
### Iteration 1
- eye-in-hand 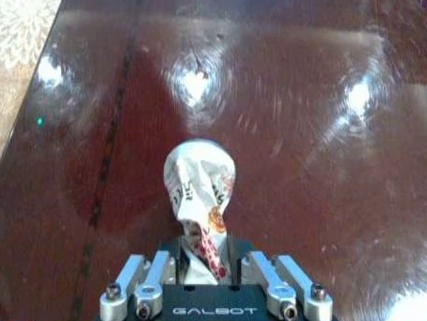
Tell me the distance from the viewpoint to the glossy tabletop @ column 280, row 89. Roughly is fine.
That's 317 mm.


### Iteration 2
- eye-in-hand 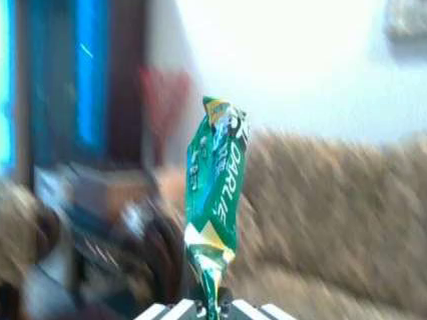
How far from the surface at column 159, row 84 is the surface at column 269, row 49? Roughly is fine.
My estimate is 836 mm.

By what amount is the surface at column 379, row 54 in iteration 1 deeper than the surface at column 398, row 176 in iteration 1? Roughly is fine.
by 64 mm

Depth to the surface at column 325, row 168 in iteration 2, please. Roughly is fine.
The depth is 1600 mm.

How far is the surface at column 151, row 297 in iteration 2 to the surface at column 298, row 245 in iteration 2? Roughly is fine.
Close to 731 mm.

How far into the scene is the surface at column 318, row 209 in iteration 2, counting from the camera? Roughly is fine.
Around 1580 mm.

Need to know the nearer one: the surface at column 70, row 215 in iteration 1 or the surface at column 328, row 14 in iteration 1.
Going with the surface at column 70, row 215 in iteration 1.

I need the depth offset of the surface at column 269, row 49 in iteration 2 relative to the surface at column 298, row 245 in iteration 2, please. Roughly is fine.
About 512 mm further away.

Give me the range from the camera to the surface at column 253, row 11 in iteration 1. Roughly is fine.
364 mm or so.

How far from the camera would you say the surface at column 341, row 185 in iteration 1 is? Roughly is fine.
Around 276 mm.

